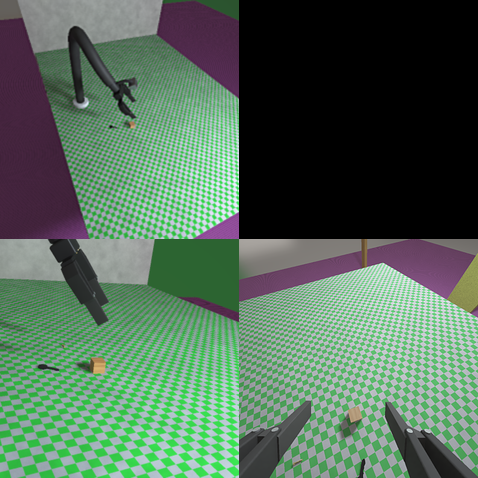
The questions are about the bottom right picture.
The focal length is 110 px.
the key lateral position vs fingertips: Right: 2.2 cm.
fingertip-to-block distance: 10.3 cm.
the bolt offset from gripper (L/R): Left: 10.9 cm.
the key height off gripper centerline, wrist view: Down: 14.9 cm.
